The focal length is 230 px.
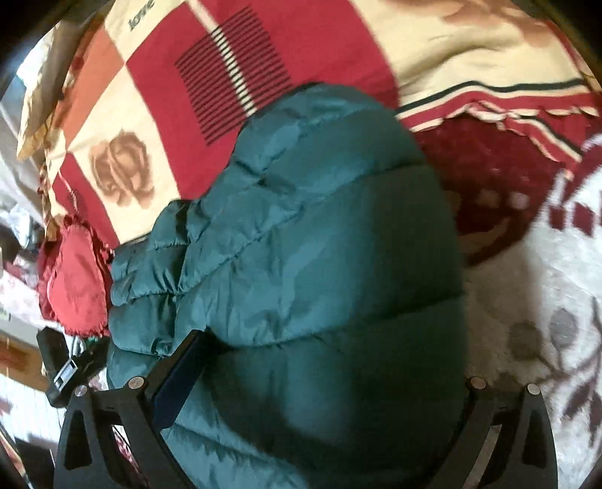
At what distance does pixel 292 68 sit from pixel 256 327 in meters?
0.214

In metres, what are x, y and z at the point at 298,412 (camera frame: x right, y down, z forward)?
(-0.002, 0.055, 0.075)

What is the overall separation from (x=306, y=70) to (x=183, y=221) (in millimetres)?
173

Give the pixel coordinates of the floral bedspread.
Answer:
(545, 281)

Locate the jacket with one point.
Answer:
[308, 263]

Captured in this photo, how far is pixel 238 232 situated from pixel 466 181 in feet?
0.558

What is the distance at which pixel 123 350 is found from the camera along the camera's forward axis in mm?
151

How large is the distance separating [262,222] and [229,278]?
0.033m

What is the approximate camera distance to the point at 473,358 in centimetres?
9.5

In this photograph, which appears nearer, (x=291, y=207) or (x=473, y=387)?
(x=473, y=387)

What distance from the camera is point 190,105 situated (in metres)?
0.199

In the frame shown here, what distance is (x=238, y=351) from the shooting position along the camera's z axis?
0.335 ft

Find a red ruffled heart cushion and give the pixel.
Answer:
[72, 286]

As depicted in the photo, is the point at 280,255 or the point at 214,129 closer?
the point at 280,255

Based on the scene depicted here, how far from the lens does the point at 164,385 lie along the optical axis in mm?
68

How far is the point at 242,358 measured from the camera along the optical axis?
0.325 ft

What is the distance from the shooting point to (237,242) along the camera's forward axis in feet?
0.381

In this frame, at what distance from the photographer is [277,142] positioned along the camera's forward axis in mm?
109

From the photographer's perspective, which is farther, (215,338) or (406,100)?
(406,100)

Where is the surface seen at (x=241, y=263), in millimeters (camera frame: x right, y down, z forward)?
(-30, -2, 111)
